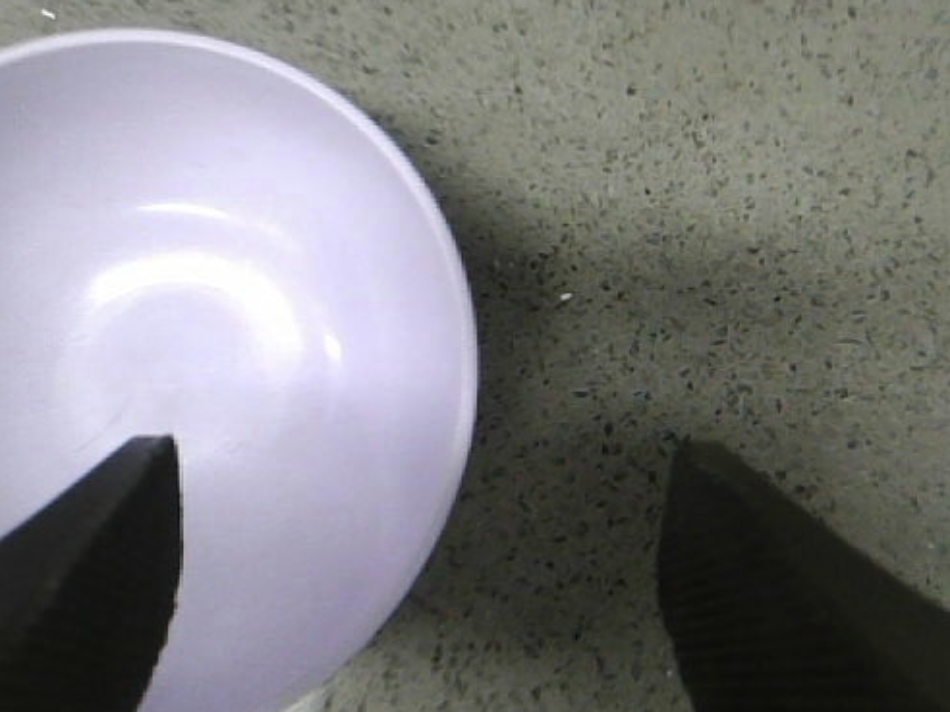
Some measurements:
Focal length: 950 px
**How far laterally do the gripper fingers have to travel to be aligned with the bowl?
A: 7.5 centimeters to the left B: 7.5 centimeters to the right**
A

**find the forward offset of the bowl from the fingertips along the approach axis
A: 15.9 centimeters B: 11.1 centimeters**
B

